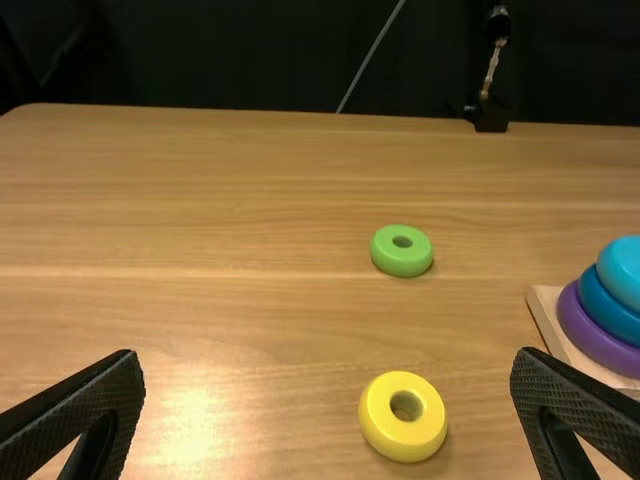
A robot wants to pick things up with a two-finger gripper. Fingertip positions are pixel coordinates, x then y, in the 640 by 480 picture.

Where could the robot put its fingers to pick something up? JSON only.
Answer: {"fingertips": [[342, 395], [461, 452]]}

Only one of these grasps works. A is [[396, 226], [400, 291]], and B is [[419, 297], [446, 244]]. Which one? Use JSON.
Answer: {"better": "A", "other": "slips"}

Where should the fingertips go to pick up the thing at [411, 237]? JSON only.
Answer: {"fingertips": [[358, 246], [444, 266]]}

